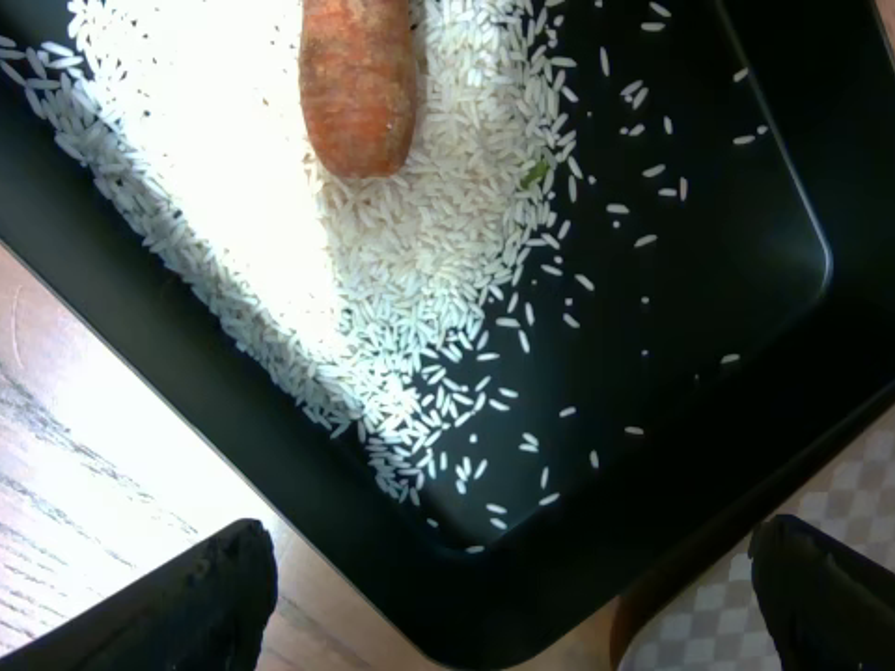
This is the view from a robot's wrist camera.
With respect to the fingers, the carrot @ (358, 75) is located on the left.
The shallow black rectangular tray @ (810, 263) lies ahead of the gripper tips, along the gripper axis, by 5 in.
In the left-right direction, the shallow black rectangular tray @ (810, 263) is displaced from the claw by 4 in right.
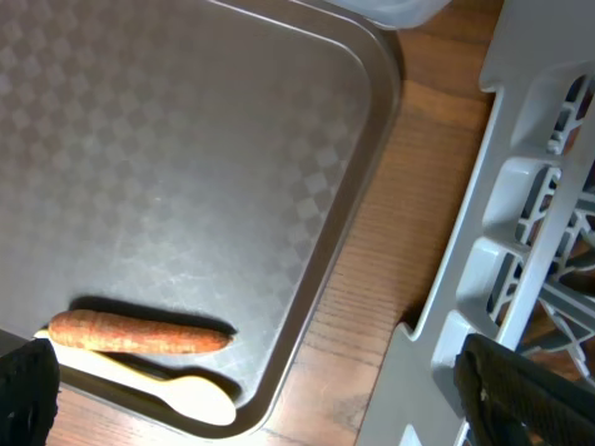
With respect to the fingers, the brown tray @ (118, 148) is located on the left.
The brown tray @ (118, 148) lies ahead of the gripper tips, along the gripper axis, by 8 in.
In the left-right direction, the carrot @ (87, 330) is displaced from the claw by 4 in left.
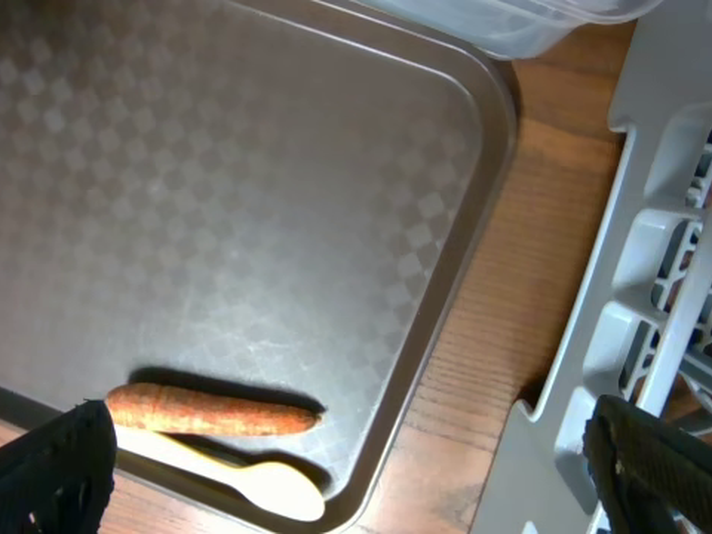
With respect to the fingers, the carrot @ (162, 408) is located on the left.
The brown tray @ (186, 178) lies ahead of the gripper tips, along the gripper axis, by 8 in.
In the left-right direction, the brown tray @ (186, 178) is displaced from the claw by 4 in left.
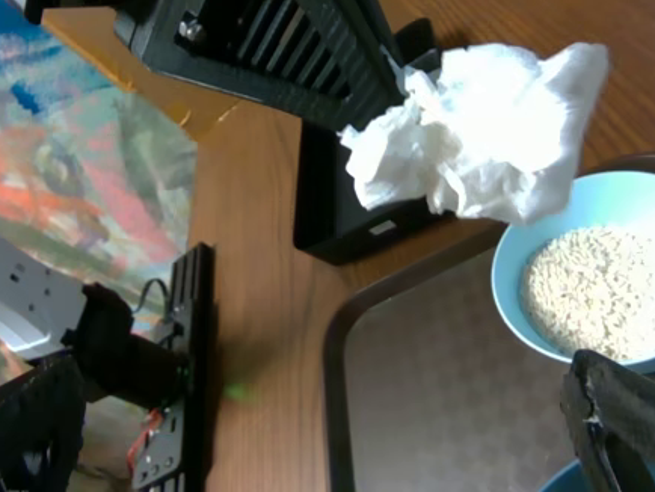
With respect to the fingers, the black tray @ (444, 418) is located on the right.
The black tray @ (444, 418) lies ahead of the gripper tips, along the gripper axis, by 7 in.
